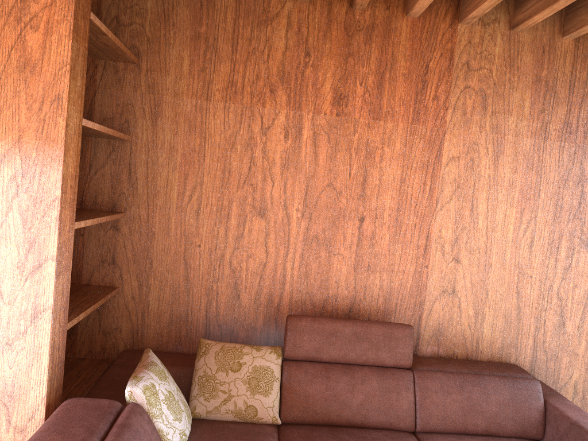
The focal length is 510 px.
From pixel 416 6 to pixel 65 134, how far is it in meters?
1.70

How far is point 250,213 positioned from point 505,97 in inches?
57.5

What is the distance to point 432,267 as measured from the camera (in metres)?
2.69

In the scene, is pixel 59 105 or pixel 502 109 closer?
pixel 59 105

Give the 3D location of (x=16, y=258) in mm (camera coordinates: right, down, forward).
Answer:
(-958, 118, 1708)

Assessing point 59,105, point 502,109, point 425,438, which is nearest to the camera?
point 59,105

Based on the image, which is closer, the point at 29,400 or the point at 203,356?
the point at 29,400

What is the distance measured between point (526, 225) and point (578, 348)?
2.45 feet

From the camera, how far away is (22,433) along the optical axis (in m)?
1.75

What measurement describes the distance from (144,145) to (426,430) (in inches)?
75.6

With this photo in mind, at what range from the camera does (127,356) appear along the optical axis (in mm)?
2472

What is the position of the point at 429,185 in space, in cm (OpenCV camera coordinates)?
(67, -20, 266)

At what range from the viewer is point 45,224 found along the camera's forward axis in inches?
67.2

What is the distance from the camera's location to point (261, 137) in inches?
101

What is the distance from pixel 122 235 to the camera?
255 centimetres

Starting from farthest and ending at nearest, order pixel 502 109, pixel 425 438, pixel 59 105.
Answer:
pixel 502 109, pixel 425 438, pixel 59 105

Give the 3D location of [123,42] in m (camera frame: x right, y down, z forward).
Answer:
(-0.88, -0.89, 2.49)

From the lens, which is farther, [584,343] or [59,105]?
[584,343]

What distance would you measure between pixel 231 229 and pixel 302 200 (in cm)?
39

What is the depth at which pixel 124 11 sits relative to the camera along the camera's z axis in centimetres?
248

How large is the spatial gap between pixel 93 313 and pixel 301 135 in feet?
4.55

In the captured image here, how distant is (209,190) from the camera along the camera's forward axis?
2.57 meters

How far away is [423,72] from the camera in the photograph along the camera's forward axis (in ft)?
8.57
